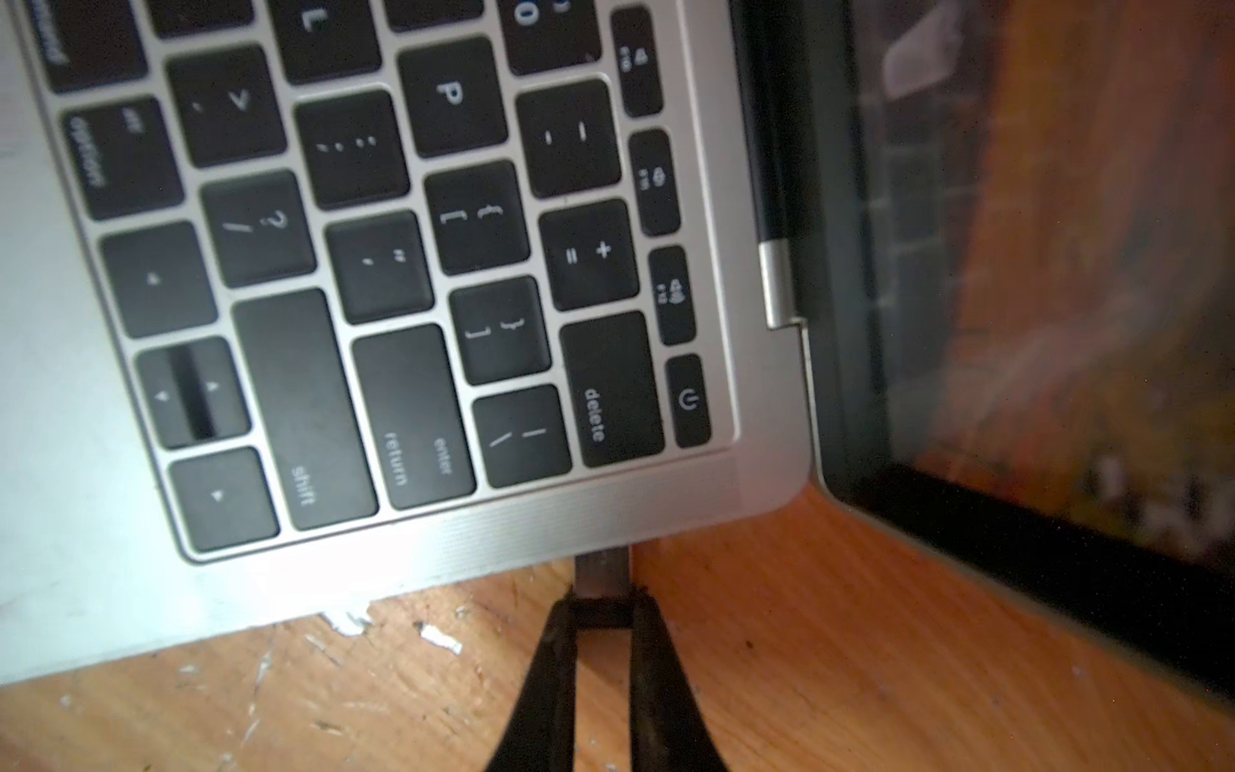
Comparing the delete key seen at <612, 388> with the tiny dark wireless mouse receiver seen at <602, 572>, the longer one in reality is the delete key.
In image terms, the vertical direction the delete key seen at <612, 388> must move to reach the tiny dark wireless mouse receiver seen at <602, 572> is down.
